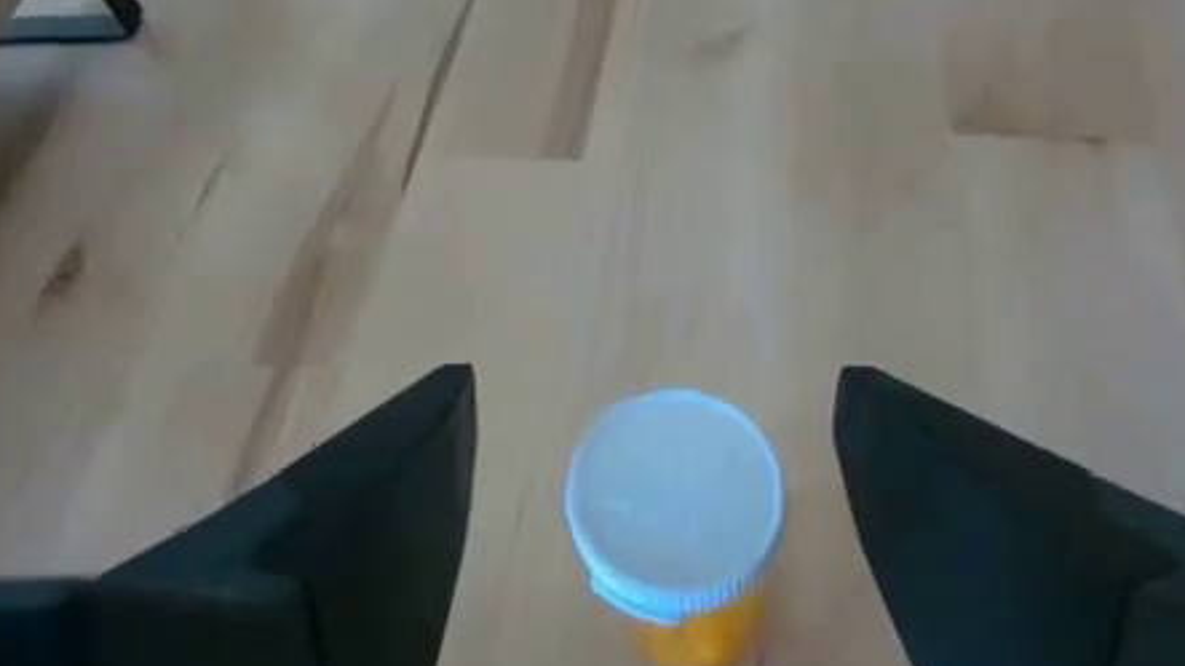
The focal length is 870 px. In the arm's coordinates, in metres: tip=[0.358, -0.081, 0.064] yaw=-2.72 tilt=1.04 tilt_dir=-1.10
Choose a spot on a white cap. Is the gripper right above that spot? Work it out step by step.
White cap: at (670, 538)
Going straight down, the gripper lands at: (660, 412)
Error right in the image: about 0.000 m
Error up in the image: about -0.017 m
Image right, in the arm's axes = (cos(yaw), sin(yaw)) = (cos(-2.72), sin(-2.72)) = (-0.912, -0.409)
Image up, in the arm's axes = (-sin(yaw), cos(yaw)) = (0.409, -0.912)
Move = error right * image right + error up * image up = 0.000 * (-0.912, -0.409) + (-0.017) * (0.409, -0.912) = (-0.007, 0.016) m
Goal = tip + move = (0.358, -0.081) + (-0.007, 0.016) = (0.351, -0.065) m
Length of the move = sqrt((-0.007)^2 + 0.016^2) = 0.017 m
Lined up (within 0.02 m)? 0.017 < 0.02, so yes
